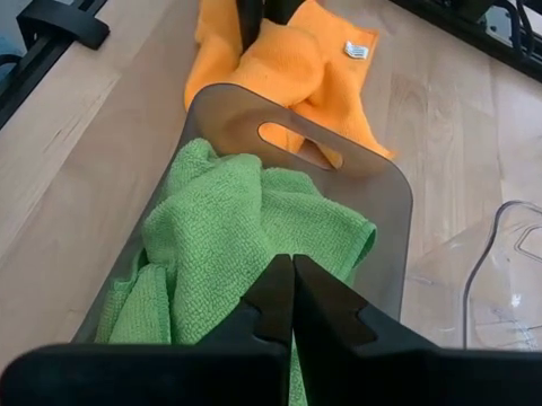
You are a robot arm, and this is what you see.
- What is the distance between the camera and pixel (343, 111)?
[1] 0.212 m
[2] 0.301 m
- [2]
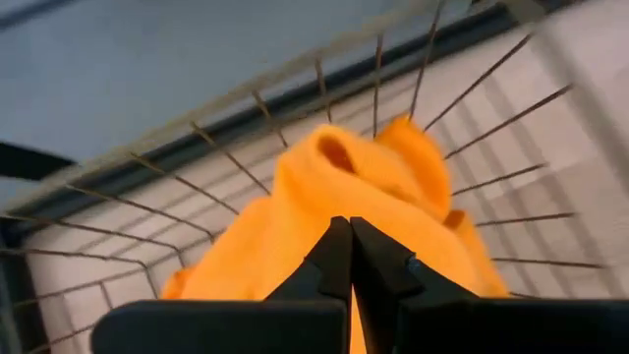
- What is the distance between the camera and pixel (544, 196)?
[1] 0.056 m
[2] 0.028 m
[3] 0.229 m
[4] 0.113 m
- [3]
